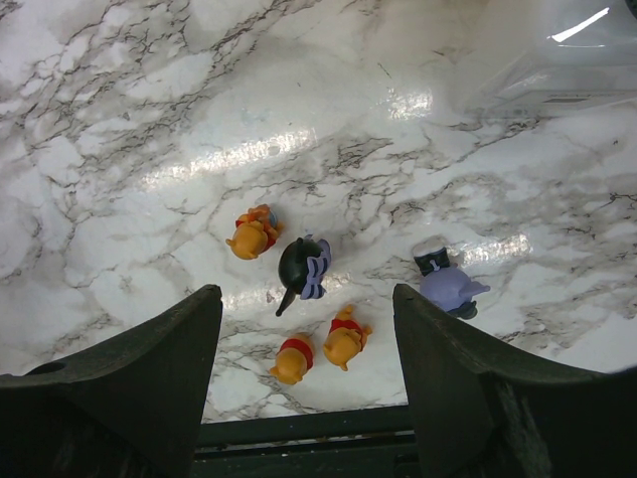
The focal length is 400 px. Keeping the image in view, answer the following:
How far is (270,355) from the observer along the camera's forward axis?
0.333 m

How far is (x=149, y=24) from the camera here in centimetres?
29.5

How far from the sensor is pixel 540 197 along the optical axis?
0.886 feet

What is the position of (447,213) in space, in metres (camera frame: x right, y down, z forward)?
(0.093, -0.018, 0.284)

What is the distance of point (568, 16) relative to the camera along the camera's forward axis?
0.109 metres

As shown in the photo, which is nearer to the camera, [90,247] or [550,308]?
[550,308]

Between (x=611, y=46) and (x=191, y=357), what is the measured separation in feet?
0.489

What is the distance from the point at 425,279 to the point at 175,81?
0.236 metres

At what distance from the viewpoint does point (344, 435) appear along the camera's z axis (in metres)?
0.340

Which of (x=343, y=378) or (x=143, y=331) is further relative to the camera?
(x=343, y=378)

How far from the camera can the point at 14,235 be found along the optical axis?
35.6 cm

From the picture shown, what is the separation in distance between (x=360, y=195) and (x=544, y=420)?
249 mm

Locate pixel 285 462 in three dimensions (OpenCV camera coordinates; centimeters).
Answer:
(-3.0, 20.3, 35.5)

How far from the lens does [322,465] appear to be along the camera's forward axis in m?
0.348

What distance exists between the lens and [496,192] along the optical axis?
10.82 inches

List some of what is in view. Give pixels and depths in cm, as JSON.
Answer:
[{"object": "lilac toy", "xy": [447, 285], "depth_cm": 26.1}]

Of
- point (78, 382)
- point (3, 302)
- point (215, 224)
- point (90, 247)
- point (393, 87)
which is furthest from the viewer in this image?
point (3, 302)

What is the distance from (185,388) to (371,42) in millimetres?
250
